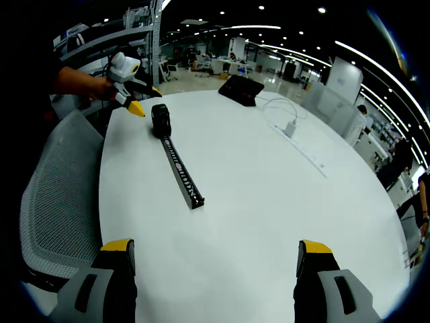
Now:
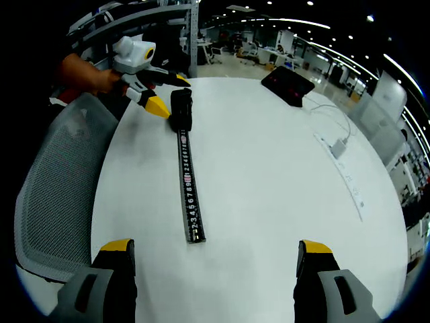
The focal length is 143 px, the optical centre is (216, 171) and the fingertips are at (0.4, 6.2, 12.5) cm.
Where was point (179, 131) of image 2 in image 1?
[162, 137]
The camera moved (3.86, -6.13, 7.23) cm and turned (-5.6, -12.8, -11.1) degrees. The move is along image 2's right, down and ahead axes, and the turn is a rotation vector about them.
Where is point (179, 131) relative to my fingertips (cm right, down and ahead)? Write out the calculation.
In image 1: (162, 137)
Lens distortion: too large to triangulate
Depth ≈ 29.9 cm
Right of the camera ≈ -8.3 cm
Down from the camera ≈ -8.7 cm
From the fingertips = (right, down, depth) − fingertips = (-8.3, -8.7, 29.9) − (0.4, 6.2, 12.5) = (-8.7, -14.9, 17.4) cm
If I closed now, would that point be between the fingertips? no
